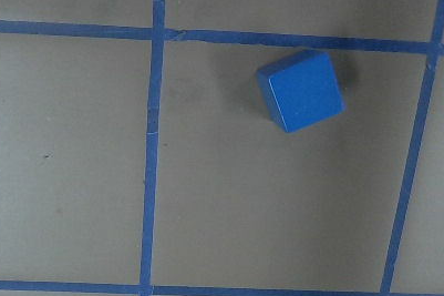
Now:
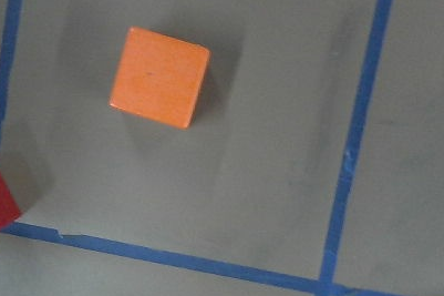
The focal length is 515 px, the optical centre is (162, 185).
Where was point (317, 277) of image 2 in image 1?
[151, 25]
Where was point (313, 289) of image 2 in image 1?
[150, 36]
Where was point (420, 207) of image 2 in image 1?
out of view
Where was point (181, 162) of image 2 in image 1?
out of view
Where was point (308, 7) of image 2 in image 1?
out of view
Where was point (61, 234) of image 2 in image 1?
out of view
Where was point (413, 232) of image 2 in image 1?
out of view
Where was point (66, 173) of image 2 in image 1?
out of view
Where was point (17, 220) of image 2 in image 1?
out of view
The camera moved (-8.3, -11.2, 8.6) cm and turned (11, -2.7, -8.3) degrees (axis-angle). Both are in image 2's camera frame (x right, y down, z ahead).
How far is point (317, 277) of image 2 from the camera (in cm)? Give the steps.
Same point in image 1: (151, 25)
Lens distortion: small
Without the rotation = (151, 25) rotated by (-11, 2.7, 8.3) degrees = (191, 130)
Parallax in y = 130 - 277 = -147 px
Pixels from centre = 130 - 185 = -55 px
Depth = (focal length * move down - pixels from centre * move ahead) / parallax = (515 * (-11.2) - (-55) * 8.6) / (-147) = (-5768 - (-473)) / (-147) = -5295 / (-147) = 36.0 cm
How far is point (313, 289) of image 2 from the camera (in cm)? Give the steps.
Same point in image 1: (150, 36)
Lens distortion: small
Without the rotation = (150, 36) rotated by (-11, 2.7, 8.3) degrees = (188, 140)
Parallax in y = 140 - 289 = -149 px
Pixels from centre = 140 - 185 = -45 px
Depth = (focal length * move down - pixels from centre * move ahead) / parallax = (515 * (-11.2) - (-45) * 8.6) / (-149) = (-5768 - (-387)) / (-149) = -5381 / (-149) = 36.1 cm
